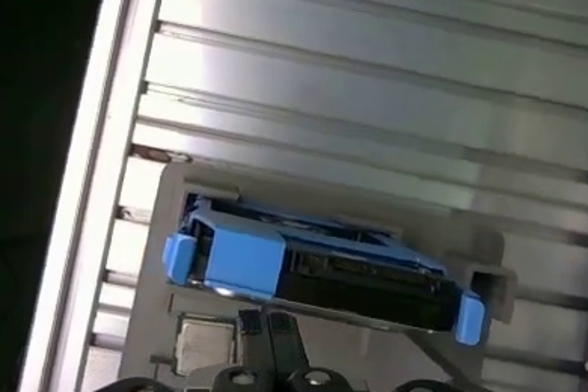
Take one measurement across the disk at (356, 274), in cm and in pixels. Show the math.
Real size ~ 11.3 cm
Endpoints: (169, 236), (482, 300)
Size in pixels = sqrt((482 - 169)**2 + (300 - 236)**2) = 319 px
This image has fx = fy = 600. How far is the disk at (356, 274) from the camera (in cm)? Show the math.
Distance = focal length * real size / size in pixels = 600 * 11.3 / 319 = 21.3 cm
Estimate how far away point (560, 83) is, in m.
0.383
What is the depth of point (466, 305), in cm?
21.0
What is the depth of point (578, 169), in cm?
38.0
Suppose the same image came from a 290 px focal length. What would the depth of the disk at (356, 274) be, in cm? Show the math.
Distance = focal length * real size / size in pixels = 290 * 11.3 / 319 = 10.3 cm
